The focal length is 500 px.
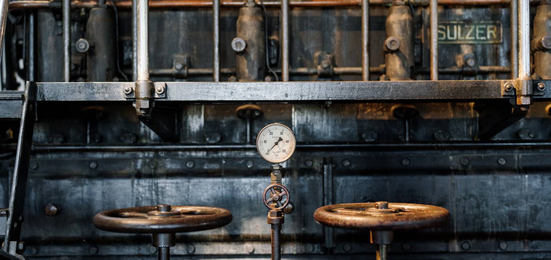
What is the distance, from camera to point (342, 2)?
310 cm

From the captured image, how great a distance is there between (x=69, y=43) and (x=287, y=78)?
1.26m

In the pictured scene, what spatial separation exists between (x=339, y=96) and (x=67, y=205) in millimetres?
1786

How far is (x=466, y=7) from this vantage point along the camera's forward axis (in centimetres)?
316

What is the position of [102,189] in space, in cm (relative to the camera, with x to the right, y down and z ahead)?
(-105, 36, 308)

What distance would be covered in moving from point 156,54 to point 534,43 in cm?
230

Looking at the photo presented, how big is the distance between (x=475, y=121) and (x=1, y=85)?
9.87 ft

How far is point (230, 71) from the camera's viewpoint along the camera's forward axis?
10.2 feet

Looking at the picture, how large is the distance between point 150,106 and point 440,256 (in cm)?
193

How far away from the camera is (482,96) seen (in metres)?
2.56

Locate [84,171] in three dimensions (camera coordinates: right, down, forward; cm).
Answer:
(-117, 25, 310)

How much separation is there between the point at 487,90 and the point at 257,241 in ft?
5.17

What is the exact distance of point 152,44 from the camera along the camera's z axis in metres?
3.19

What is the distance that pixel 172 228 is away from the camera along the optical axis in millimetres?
2027

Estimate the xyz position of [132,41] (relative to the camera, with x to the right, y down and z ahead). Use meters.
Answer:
(-0.90, -0.55, 3.16)

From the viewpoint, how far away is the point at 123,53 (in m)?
3.18

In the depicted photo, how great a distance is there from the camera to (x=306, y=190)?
3064 mm

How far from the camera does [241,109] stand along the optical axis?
3.08 meters
